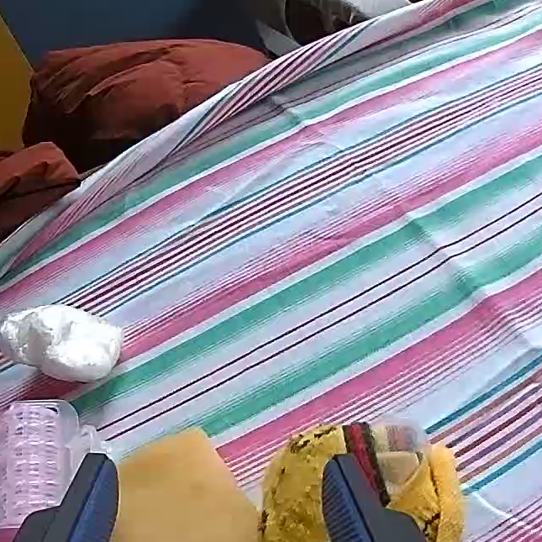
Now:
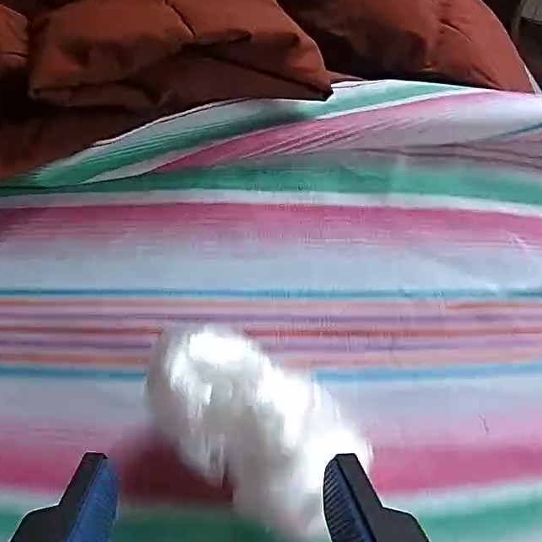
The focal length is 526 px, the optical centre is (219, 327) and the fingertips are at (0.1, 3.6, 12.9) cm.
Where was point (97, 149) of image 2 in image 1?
out of view
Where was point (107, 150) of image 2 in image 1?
out of view
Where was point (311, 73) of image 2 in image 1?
[65, 176]
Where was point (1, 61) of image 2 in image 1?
out of view
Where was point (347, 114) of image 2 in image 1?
[91, 186]
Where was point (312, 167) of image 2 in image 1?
[82, 224]
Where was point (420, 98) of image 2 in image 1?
[130, 150]
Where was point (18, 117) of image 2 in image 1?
out of view
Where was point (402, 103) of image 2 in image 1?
[119, 160]
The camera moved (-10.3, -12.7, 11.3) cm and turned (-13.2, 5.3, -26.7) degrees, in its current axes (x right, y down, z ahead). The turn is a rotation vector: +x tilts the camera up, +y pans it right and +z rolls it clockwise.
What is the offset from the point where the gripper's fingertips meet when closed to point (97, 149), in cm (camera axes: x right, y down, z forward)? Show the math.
Same point in image 1: out of view, so can't triangulate
Depth by eye ~ 19.9 cm
Right of the camera ~ -4.9 cm
Down from the camera ~ -7.2 cm
Offset = (right, down, depth) - fingertips = (-4.9, -7.2, 19.9) - (0.1, 3.6, 12.9) = (-5.0, -10.8, 7.0) cm
Between the fingers? no
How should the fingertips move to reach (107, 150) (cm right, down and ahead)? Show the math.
Same point in image 1: out of view, so can't triangulate
Depth by eye ~ 19.9 cm
Right of the camera ~ -4.5 cm
Down from the camera ~ -7.1 cm
Offset = (right, down, depth) - fingertips = (-4.5, -7.1, 19.9) - (0.1, 3.6, 12.9) = (-4.6, -10.7, 7.0) cm
Between the fingers? no
